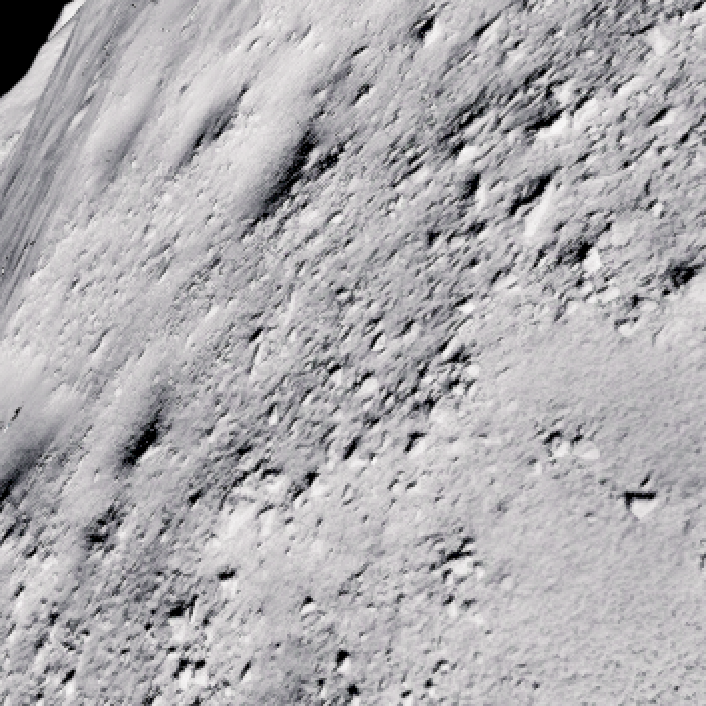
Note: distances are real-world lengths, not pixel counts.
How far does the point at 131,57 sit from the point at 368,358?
4.69 metres

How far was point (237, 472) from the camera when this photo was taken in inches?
83.6

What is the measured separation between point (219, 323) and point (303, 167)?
2.75 ft

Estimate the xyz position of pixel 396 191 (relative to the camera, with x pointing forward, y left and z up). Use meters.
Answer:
(2.34, -0.14, 0.59)

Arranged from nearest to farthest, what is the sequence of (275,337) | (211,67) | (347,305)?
(347,305)
(275,337)
(211,67)

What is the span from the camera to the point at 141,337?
3169mm

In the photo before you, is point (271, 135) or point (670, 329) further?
point (271, 135)

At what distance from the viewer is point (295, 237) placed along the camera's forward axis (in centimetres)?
264

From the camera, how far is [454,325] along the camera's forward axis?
72.1 inches

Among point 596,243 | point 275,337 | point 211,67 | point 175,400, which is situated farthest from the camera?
point 211,67

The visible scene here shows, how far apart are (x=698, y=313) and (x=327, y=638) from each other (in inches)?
43.6

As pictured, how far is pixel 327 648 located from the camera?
1.60 metres

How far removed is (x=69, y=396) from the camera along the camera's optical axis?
3.42 metres

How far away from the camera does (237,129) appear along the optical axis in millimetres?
3511

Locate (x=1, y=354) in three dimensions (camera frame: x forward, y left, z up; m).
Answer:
(4.52, 2.66, -0.01)

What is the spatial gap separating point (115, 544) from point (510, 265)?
1.77 m

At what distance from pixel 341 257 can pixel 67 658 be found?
5.96 ft

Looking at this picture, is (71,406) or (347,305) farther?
(71,406)

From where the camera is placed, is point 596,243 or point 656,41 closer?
point 596,243

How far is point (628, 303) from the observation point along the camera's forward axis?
1528mm

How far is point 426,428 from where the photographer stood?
1.72 m

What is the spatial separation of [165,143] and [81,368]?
1.63 metres

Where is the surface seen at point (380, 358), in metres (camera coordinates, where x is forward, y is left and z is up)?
(1.96, -0.07, -0.01)
